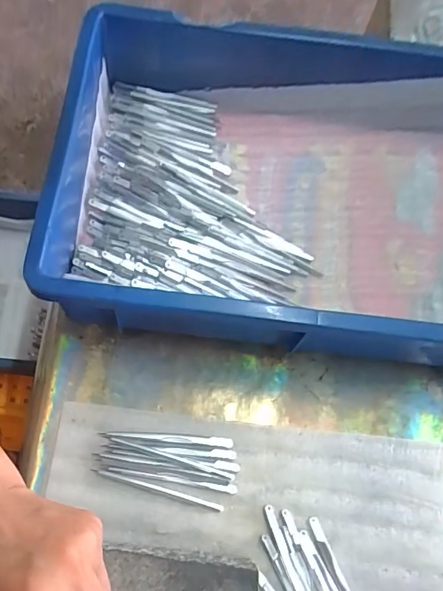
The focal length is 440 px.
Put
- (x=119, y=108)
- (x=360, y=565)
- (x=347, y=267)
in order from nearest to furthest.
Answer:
(x=360, y=565), (x=347, y=267), (x=119, y=108)

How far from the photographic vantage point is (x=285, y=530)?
0.31 m

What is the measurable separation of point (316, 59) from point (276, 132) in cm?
6.2

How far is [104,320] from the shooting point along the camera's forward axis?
373 millimetres

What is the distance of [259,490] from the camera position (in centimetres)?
33.4

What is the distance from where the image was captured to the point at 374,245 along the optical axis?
18.63 inches

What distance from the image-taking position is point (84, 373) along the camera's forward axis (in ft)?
1.20

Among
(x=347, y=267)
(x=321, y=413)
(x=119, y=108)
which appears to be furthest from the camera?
(x=119, y=108)

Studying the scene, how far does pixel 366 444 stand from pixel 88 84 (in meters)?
0.42

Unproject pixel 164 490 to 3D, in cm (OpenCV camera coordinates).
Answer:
(-4.4, 15.6, 31.8)

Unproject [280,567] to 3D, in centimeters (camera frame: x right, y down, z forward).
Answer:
(4.6, 20.5, 29.8)

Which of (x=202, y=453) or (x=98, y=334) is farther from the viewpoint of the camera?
(x=98, y=334)

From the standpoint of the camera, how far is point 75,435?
33.1 cm

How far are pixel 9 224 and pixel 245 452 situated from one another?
0.60 meters

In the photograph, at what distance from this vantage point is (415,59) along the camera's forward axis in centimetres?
50.8

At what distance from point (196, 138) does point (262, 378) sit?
25.2 centimetres

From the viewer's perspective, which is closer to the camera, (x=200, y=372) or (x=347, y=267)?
(x=200, y=372)

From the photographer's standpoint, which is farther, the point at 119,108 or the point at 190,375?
the point at 119,108

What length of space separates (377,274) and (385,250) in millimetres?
29

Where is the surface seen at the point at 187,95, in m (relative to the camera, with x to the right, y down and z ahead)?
(-0.042, -0.181, 0.517)

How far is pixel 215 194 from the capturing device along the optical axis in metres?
0.46

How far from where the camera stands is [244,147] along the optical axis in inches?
20.15

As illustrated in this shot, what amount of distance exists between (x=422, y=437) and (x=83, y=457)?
0.927 ft
